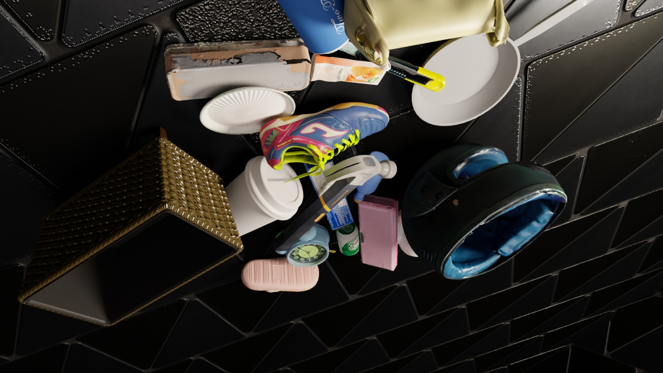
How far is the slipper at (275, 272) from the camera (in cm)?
119.9
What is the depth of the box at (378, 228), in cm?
113.5
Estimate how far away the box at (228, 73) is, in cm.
72.7
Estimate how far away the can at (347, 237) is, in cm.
116.0
